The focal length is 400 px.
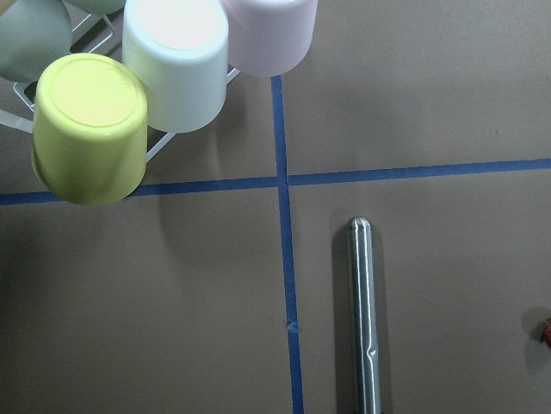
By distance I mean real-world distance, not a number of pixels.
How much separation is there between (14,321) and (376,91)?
0.397 metres

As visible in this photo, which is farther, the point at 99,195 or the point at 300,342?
the point at 300,342

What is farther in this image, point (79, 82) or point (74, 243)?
point (74, 243)

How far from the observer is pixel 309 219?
37.2 centimetres

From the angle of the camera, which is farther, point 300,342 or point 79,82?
point 300,342

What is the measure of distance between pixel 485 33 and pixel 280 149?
224 millimetres

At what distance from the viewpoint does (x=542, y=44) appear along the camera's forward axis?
1.246ft

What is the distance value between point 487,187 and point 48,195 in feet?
1.340

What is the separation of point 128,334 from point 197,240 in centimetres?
10.6

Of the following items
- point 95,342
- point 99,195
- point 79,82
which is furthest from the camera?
point 95,342

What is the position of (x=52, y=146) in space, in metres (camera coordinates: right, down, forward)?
(-0.127, -0.036, 0.228)

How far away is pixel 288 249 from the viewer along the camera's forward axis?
0.371 metres

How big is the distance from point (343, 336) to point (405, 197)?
141 mm

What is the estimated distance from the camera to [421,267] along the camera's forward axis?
0.373m

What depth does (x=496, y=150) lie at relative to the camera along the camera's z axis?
377 mm

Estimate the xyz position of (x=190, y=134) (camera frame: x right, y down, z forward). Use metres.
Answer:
(-0.079, -0.069, 0.372)

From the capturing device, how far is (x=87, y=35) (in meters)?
0.369

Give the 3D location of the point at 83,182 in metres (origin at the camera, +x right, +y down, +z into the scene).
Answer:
(-0.121, -0.017, 0.252)

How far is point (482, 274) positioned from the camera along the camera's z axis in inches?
14.73

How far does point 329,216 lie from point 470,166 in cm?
14.1

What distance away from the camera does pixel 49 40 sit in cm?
28.5

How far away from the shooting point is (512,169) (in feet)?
1.236

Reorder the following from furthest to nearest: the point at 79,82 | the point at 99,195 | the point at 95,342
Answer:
the point at 95,342, the point at 99,195, the point at 79,82
